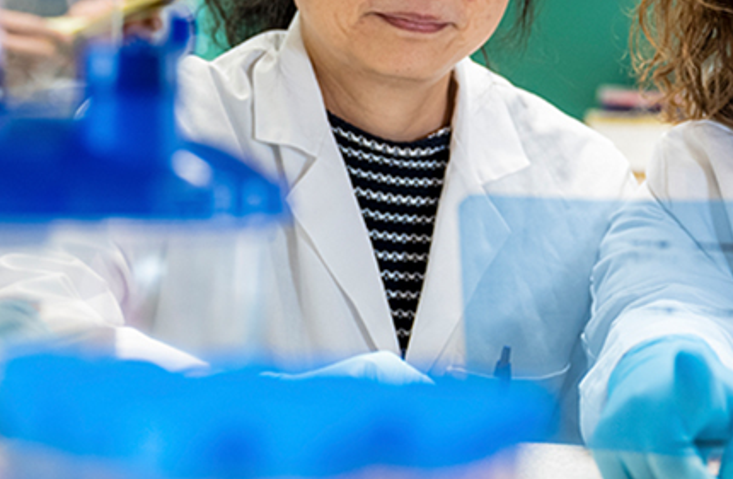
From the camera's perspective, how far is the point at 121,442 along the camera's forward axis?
35 cm

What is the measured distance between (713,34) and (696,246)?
1.24 feet

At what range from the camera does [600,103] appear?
9.00 ft

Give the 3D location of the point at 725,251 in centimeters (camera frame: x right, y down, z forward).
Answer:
(33, 1, 105)

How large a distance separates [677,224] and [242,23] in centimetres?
75

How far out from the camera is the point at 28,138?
39cm

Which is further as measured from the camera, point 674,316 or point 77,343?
point 674,316

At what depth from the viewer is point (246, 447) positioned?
1.15ft

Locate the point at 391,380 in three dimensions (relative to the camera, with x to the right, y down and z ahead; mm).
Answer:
(9, 51, 418)

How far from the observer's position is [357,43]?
124 cm

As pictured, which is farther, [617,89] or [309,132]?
[617,89]

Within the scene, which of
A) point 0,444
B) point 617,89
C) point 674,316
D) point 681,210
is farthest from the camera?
point 617,89

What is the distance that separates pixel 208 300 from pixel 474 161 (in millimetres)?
824

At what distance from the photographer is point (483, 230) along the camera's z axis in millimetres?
1054

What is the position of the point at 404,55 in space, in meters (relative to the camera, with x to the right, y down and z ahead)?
(0.04, -0.19, 1.22)

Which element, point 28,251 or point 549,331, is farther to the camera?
point 549,331

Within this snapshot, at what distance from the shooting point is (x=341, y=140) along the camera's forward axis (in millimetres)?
1324

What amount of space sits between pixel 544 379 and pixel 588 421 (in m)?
0.13

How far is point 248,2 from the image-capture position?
1.58 meters

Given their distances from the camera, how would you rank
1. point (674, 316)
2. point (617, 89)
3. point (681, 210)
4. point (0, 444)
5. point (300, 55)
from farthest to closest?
1. point (617, 89)
2. point (300, 55)
3. point (681, 210)
4. point (674, 316)
5. point (0, 444)

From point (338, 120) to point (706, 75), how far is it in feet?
1.44

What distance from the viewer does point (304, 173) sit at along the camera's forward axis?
4.05ft

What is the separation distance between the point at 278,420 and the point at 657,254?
2.50ft
